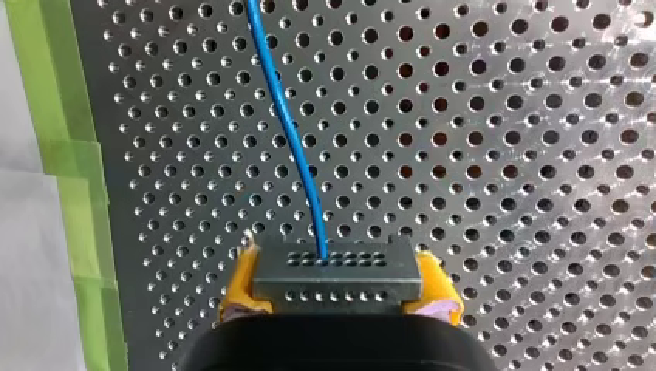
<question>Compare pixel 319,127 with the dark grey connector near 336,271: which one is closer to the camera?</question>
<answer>dark grey connector near 336,271</answer>
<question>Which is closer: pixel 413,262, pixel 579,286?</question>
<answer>pixel 413,262</answer>
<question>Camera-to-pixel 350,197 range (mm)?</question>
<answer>300</answer>
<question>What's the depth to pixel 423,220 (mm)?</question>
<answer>297</answer>
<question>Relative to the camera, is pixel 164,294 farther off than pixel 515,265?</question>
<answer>Yes</answer>
